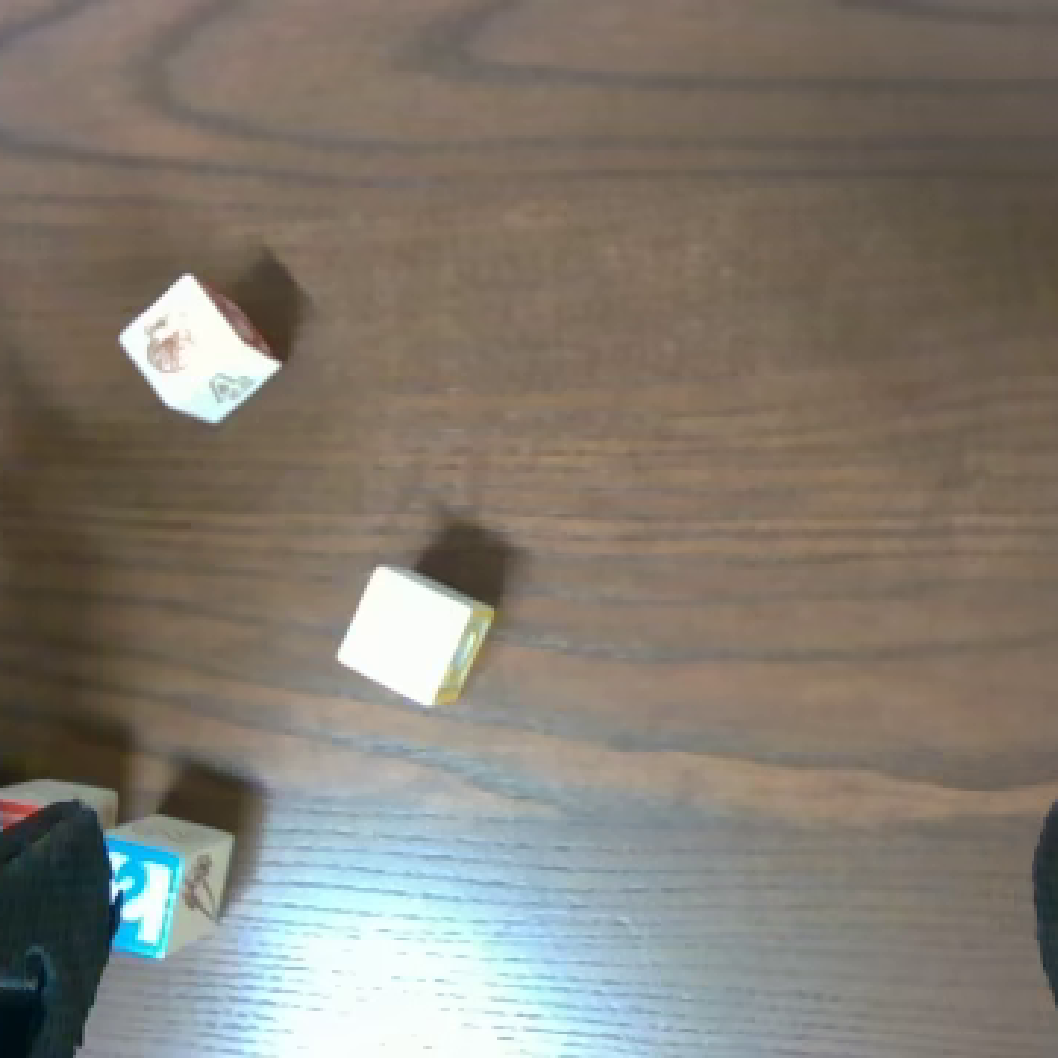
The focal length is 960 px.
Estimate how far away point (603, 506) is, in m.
0.288
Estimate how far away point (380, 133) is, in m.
0.314
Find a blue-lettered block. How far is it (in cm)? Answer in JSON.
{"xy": [171, 853], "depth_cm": 27.0}
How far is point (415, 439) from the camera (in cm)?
30.1
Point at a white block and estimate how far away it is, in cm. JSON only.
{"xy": [198, 351], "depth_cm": 28.5}
